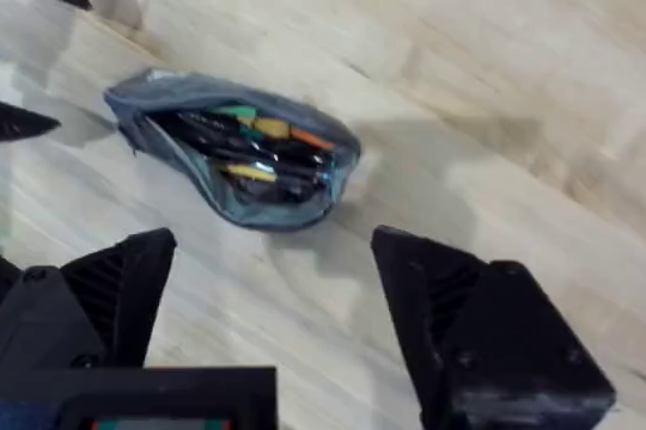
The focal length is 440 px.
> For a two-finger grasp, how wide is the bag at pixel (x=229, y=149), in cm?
About 9.7 cm, judging by the image.
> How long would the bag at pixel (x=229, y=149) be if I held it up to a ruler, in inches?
It measures roughly 8.4 in.
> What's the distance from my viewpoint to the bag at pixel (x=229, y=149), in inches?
About 16.1 in.
